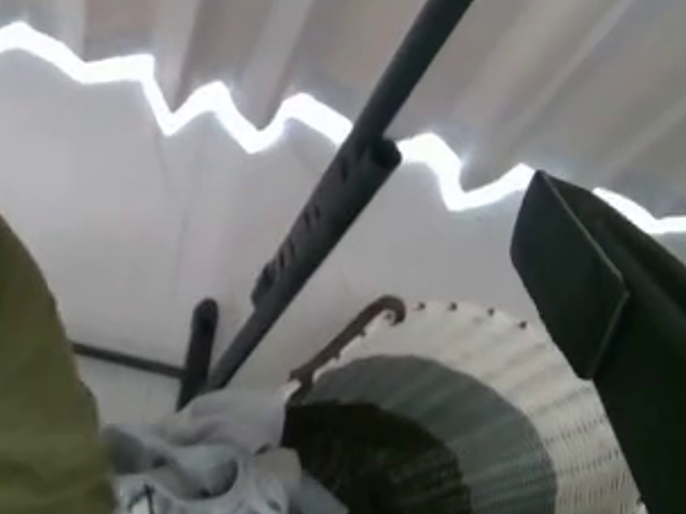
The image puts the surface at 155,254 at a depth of 1.20m.
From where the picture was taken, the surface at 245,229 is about 1.29m away.
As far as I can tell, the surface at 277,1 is 1.15m from the camera.
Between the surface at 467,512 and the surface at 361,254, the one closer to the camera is the surface at 467,512.
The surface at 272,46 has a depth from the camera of 1.22m.
